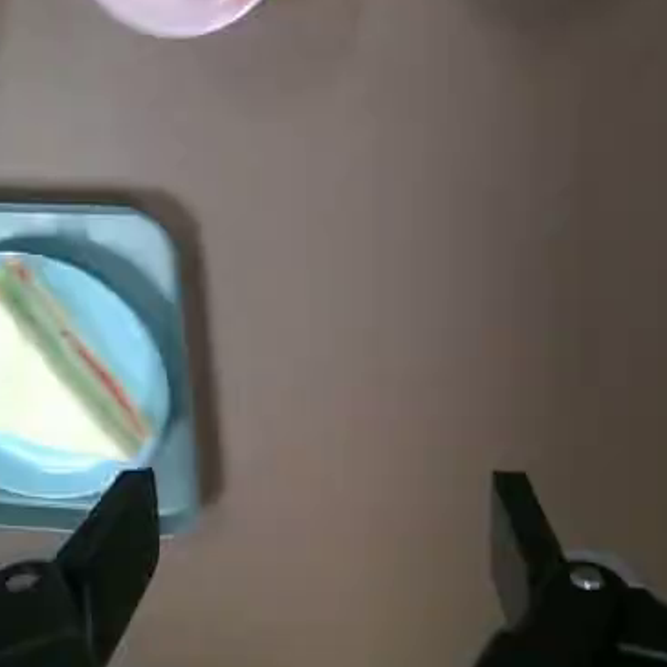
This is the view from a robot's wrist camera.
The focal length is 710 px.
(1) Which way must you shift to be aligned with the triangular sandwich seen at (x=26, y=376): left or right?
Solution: Left.
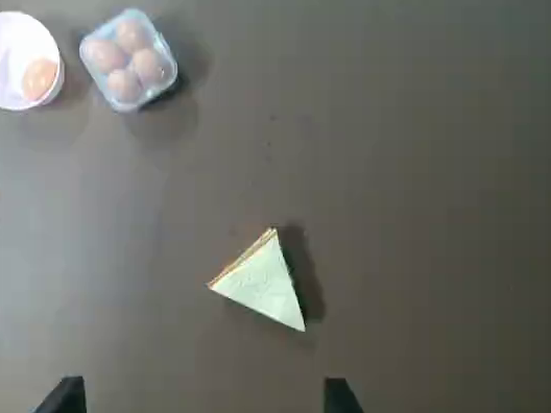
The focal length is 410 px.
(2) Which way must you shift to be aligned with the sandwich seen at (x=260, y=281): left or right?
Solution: Right.
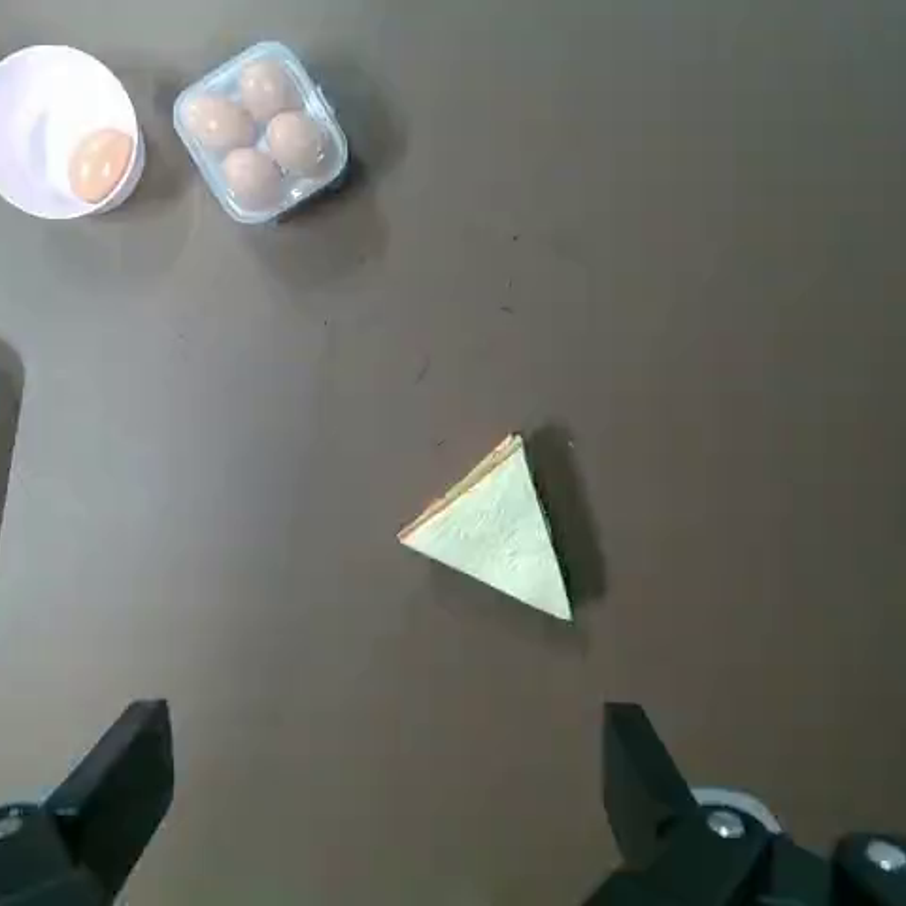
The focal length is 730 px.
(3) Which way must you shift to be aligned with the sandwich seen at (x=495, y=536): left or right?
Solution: Right.
